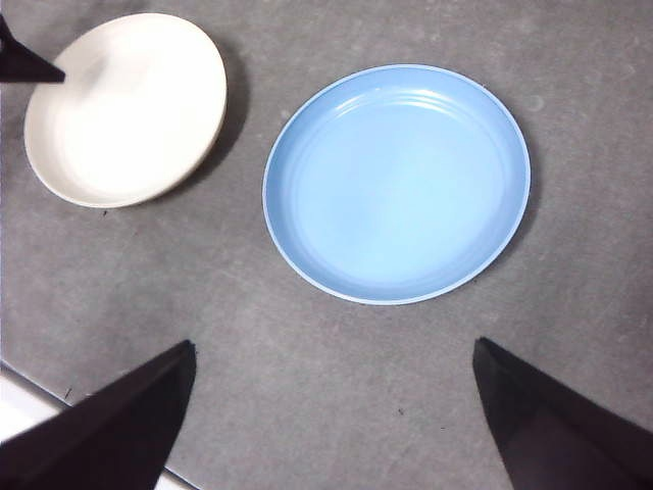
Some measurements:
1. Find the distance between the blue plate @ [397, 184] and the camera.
0.370 m
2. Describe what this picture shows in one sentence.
A round blue plate and a round off-white plate, both empty, sit on a dull gray surface, with dark gripper fingers visible at the bottom.
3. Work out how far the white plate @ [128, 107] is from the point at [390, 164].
0.266 m
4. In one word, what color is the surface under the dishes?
Gray
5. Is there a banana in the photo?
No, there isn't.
